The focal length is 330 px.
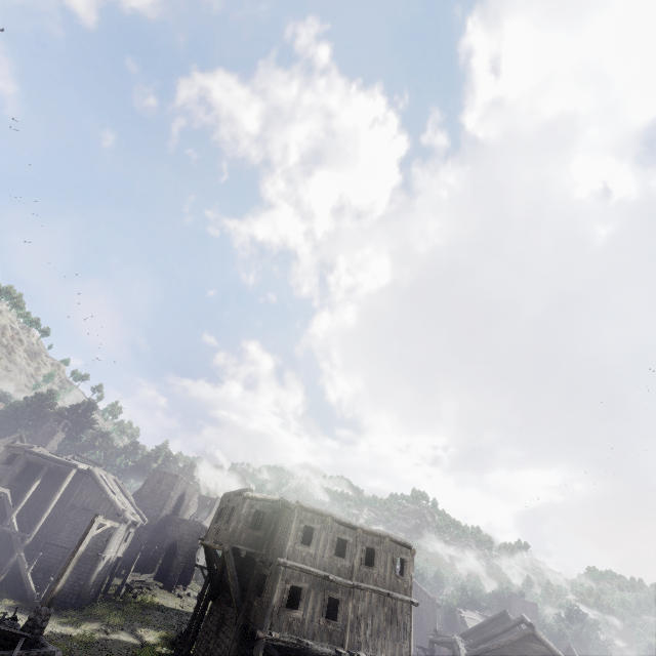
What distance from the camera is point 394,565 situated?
20219 mm

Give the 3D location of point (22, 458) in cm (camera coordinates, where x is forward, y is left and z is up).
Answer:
(2895, 2701, -1154)

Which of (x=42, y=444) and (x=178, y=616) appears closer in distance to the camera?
(x=178, y=616)

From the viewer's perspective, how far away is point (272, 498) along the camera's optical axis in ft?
66.7

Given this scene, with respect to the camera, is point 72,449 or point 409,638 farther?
point 72,449

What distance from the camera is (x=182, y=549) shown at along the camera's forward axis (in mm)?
39156

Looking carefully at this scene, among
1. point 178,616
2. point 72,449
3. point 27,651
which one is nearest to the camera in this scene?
point 27,651

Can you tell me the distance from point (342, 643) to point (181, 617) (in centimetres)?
2226

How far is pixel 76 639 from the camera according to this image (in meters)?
20.6

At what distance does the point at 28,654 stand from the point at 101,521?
4.71 meters

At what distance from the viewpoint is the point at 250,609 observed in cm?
1686

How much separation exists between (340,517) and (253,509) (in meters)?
5.24

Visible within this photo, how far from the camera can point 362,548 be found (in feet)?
64.6

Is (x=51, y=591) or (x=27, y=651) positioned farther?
(x=51, y=591)

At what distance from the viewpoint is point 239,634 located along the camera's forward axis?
53.8 feet

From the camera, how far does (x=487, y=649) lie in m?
23.1

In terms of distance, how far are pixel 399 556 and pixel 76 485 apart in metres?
29.3

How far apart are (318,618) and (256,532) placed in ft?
17.1

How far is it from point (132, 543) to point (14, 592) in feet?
49.0

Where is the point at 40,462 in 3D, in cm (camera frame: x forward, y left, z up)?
(2894, 2537, -1189)

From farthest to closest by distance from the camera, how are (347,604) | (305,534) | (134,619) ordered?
(134,619), (305,534), (347,604)

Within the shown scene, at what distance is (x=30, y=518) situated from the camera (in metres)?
28.3

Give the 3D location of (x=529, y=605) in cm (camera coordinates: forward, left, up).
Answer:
(6022, -3698, -5090)
